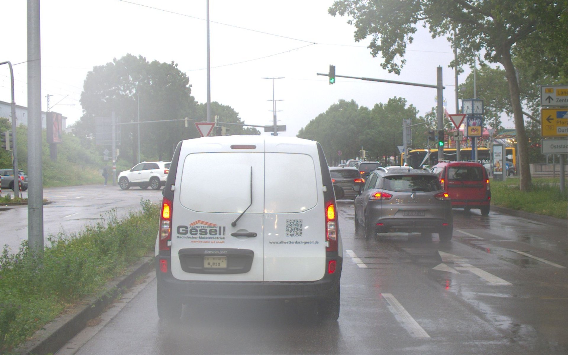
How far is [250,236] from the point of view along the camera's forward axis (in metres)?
8.86

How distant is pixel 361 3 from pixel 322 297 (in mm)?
31133

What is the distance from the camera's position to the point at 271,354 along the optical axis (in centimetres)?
851

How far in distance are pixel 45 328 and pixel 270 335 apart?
7.69 ft

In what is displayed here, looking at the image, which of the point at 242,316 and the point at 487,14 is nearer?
the point at 242,316

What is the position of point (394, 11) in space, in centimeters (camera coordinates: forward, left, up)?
(3851, -427, 611)

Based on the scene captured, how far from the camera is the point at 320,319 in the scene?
9066mm

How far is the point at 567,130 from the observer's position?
3328 cm

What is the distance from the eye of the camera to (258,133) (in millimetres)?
8918

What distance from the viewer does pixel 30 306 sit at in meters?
7.88

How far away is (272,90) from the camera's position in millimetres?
8892

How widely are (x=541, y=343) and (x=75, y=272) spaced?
85.8 ft

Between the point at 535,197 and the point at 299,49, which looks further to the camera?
the point at 535,197

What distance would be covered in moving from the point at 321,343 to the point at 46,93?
4.55 m

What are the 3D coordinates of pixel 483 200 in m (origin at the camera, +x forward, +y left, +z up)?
(30.03, -5.96, -0.77)

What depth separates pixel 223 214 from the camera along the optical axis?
8853 mm

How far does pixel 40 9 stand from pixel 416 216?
9.90m

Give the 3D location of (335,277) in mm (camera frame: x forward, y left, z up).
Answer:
(8896, -466, -900)

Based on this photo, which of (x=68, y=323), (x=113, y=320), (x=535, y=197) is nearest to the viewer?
(x=68, y=323)

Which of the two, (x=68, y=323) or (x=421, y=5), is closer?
(x=68, y=323)

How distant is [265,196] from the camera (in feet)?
29.1

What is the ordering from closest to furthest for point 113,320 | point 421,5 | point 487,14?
point 113,320 → point 421,5 → point 487,14

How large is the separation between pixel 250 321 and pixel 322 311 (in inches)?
25.6
